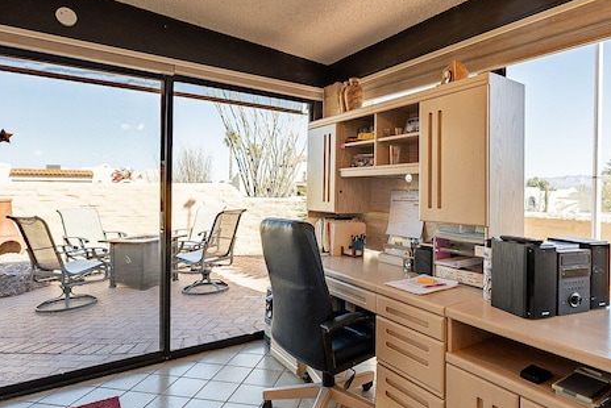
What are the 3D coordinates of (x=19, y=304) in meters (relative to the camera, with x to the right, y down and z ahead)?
(-2.00, 0.70, 2.84)

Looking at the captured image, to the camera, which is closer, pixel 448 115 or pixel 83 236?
pixel 448 115

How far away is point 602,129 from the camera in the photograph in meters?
1.81

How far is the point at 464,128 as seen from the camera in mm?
1972

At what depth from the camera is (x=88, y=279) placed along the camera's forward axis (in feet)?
10.0

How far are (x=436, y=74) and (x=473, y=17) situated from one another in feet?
1.33

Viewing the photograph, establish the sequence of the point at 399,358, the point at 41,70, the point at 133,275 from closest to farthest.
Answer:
1. the point at 399,358
2. the point at 41,70
3. the point at 133,275

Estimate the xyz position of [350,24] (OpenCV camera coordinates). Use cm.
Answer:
(35, -136, 275)

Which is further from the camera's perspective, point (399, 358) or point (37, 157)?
point (37, 157)

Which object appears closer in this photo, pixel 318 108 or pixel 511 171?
pixel 511 171

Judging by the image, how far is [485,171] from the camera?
1.88 m

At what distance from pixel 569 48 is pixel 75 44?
9.58 ft

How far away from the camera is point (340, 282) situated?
237cm

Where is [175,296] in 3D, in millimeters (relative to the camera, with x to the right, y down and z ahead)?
(-1041, 747, 3184)

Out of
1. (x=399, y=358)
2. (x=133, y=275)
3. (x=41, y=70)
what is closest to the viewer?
(x=399, y=358)

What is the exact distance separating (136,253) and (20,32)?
5.43ft

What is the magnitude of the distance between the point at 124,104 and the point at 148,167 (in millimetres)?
501

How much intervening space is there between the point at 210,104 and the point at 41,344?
2114 millimetres

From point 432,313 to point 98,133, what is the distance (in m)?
2.58

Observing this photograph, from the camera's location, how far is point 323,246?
3106mm

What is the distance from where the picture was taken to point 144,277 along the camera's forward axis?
312 cm

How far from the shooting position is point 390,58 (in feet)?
9.55

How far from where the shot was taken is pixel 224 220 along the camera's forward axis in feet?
11.6
